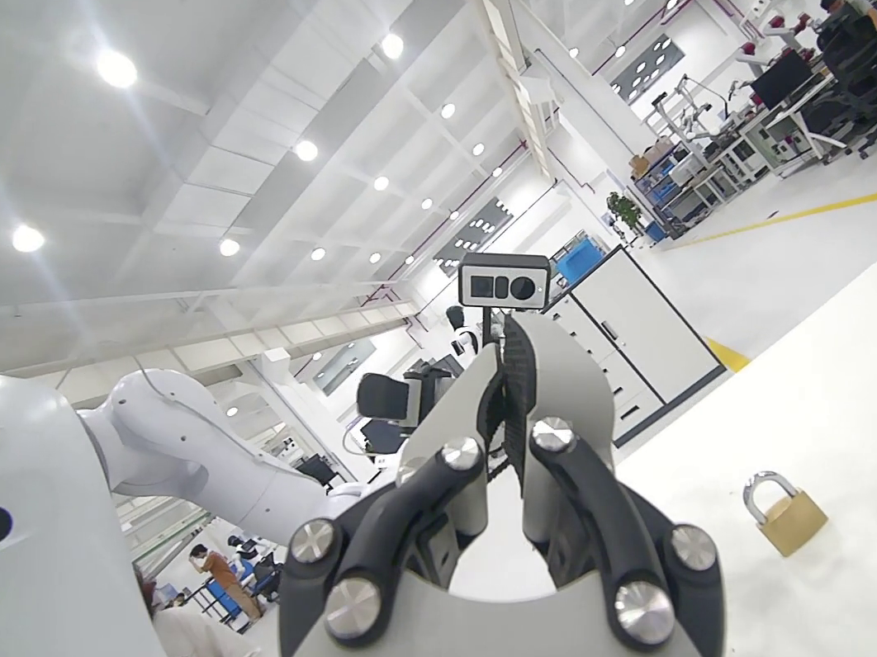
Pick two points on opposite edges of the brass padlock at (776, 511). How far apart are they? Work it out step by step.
Actual span ≈ 4.3 cm
Endpoints: (758, 528), (801, 489)
Span in the image = sqrt((801 - 758)^2 + (528 - 489)^2) = 58 px
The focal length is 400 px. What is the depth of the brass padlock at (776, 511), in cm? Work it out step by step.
Distance from the camera = focal length * actual span / span in the image = 400 * 4.3 / 58 = 29.7 cm
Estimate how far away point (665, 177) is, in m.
5.730
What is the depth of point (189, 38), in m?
2.750
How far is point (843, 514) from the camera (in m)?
0.271
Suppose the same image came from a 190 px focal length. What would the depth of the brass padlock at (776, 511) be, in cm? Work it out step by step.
Distance from the camera = focal length * actual span / span in the image = 190 * 4.3 / 58 = 14.1 cm
